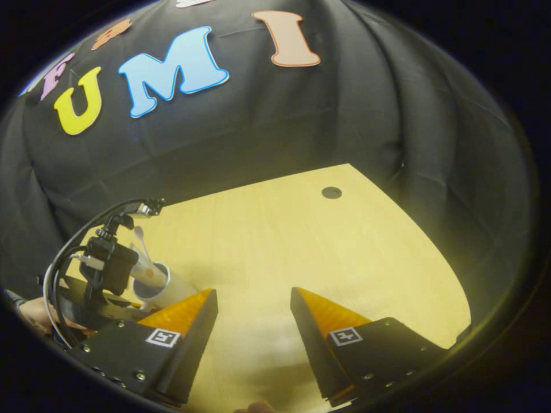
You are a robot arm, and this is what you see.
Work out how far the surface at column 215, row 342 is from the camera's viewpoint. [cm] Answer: The camera is 21 centimetres from the surface at column 215, row 342.
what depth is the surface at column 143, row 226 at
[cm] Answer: Roughly 50 centimetres.
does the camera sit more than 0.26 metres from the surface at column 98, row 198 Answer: yes
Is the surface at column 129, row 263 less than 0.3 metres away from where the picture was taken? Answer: yes
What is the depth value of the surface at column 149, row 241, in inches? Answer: 17 inches or so.
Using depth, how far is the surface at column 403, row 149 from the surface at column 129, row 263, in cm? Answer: Roughly 84 centimetres in a straight line.
